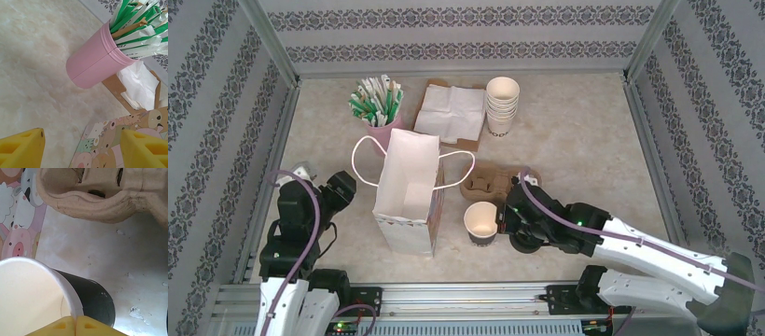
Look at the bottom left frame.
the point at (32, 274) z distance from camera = 13.7 centimeters
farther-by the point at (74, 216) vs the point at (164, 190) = 3.5 centimeters
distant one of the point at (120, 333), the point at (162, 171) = The point at (162, 171)
